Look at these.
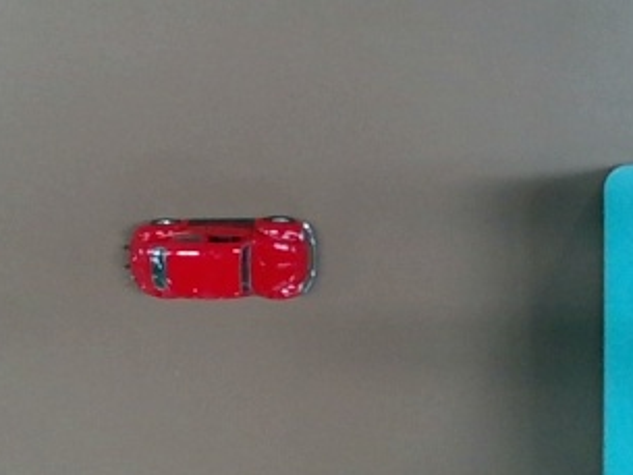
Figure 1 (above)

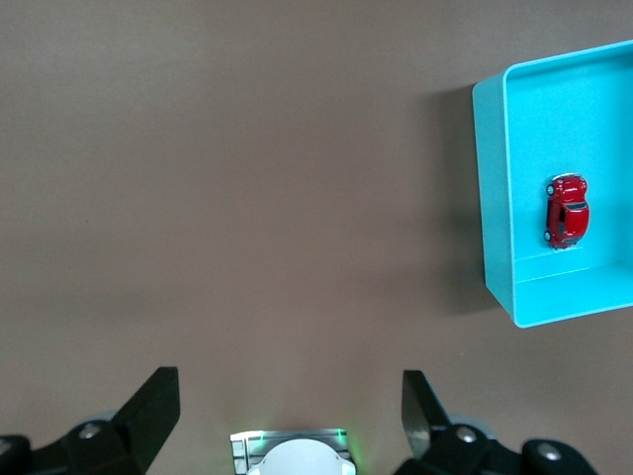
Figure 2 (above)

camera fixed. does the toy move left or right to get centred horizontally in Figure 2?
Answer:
left
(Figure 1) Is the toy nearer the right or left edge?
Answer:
left
